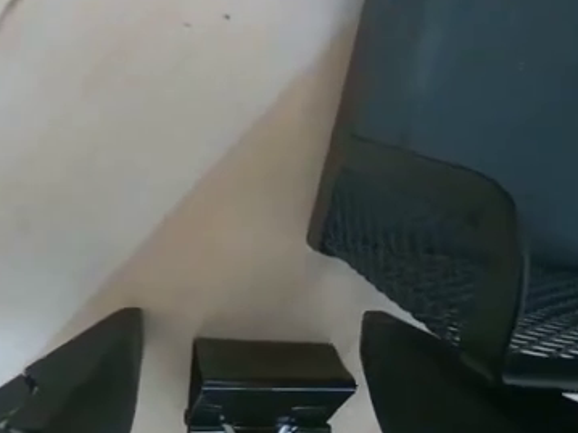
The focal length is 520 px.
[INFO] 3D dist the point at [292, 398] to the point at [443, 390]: 35 millimeters.
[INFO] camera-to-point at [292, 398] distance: 105 millimeters.
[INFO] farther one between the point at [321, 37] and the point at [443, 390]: The point at [321, 37].
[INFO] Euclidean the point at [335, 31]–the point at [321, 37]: 3 millimeters.
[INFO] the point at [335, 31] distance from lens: 102 millimeters.
